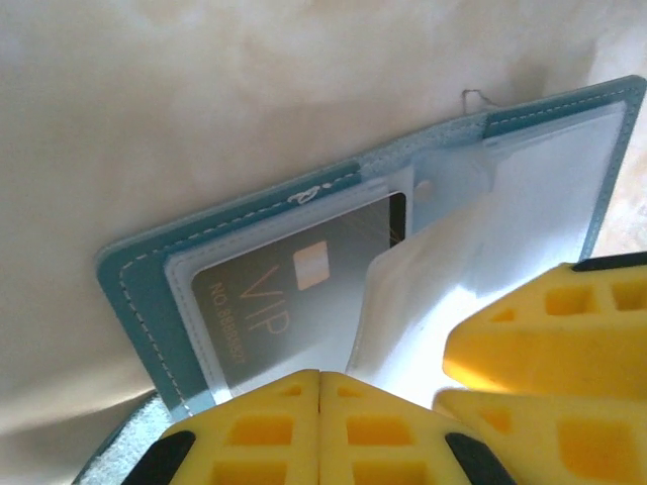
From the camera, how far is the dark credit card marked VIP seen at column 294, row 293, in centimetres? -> 9.4 centimetres, roughly.
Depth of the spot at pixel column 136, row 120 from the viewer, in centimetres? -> I'd estimate 6.6 centimetres.
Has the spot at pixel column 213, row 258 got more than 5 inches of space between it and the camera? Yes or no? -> No
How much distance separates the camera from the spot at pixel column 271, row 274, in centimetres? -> Depth: 8.8 centimetres.
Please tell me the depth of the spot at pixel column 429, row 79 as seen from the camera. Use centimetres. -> Maybe 9.5 centimetres.
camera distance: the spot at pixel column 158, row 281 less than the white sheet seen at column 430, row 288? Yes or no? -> Yes
